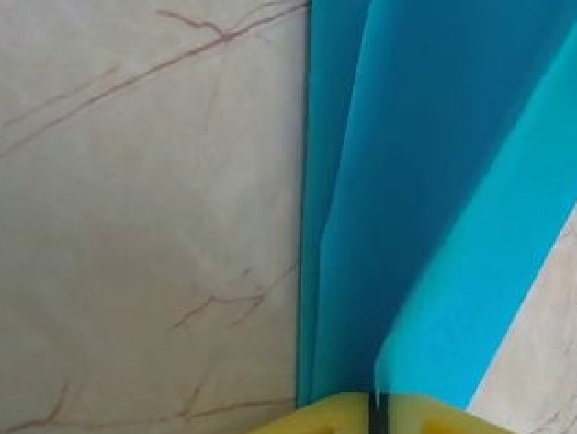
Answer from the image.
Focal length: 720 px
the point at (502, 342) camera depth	120 millimetres
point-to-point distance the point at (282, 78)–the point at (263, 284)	23 millimetres
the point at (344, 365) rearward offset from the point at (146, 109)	21 millimetres
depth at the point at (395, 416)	82 millimetres
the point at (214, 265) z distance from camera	78 millimetres
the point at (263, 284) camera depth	83 millimetres
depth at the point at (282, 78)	79 millimetres
